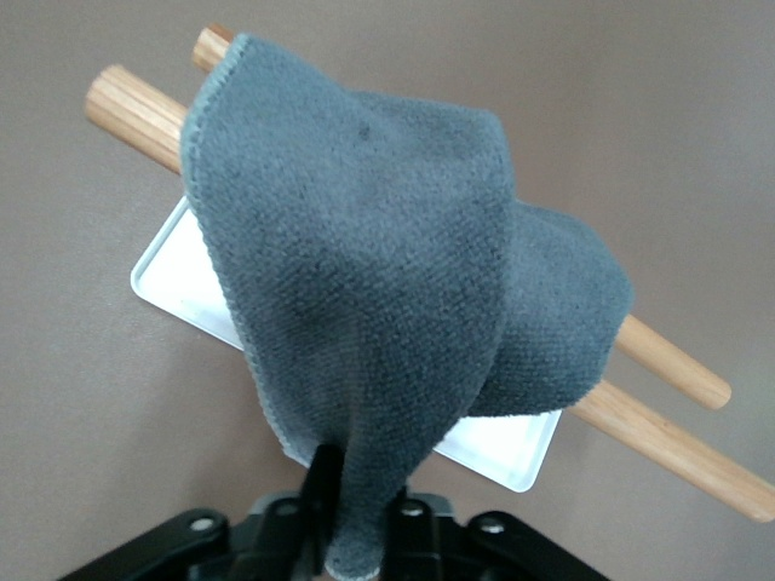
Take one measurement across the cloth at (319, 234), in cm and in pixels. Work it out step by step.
True size ≈ 9.6 cm
Edge pixels: (199, 94), (473, 415)
Size in the image = sqrt((473 - 199)^2 + (415 - 94)^2) = 422 px
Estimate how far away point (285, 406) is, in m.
0.13
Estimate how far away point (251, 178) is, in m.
0.09
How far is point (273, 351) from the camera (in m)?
0.11
